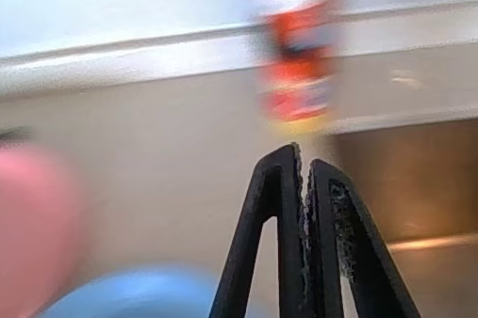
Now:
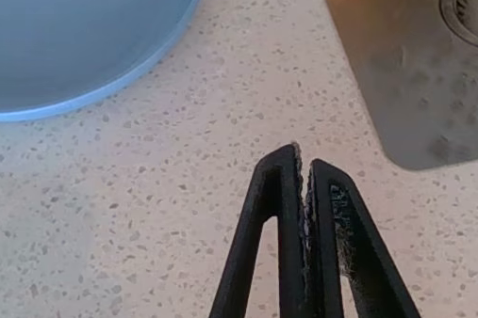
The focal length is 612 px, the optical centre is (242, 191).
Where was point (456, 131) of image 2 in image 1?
out of view
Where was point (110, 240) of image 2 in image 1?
out of view
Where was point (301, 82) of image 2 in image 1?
out of view
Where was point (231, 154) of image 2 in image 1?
out of view
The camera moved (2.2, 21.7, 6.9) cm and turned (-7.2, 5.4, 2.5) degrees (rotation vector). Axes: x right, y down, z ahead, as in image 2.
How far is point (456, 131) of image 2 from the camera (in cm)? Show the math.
Same point in image 1: out of view, so can't triangulate
Depth ≈ 55.0 cm
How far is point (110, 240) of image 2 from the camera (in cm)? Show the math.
Same point in image 1: out of view, so can't triangulate
Depth ≈ 29.6 cm
